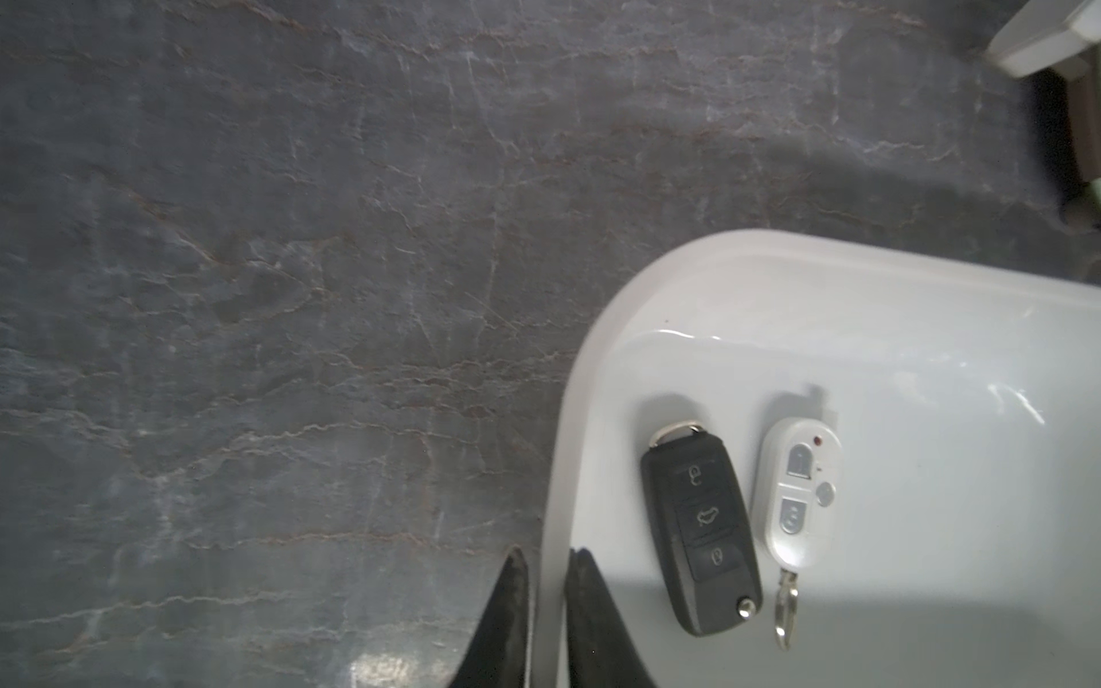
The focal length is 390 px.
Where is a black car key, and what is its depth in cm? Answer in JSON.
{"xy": [690, 483], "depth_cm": 13.7}
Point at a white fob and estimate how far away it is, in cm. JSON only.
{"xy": [797, 491], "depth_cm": 14.6}
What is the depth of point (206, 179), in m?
0.14
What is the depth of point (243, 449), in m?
0.14
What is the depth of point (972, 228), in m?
0.18
